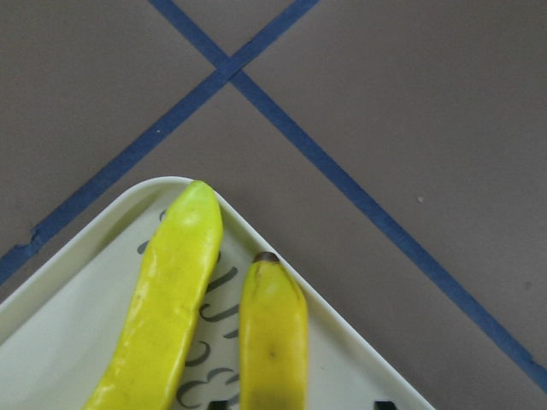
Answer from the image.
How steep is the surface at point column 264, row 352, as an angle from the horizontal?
9 deg.

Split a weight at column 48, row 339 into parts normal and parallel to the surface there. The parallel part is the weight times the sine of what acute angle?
1 deg.

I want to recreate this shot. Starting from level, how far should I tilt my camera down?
80 deg.

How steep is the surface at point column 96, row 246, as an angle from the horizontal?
23 deg.

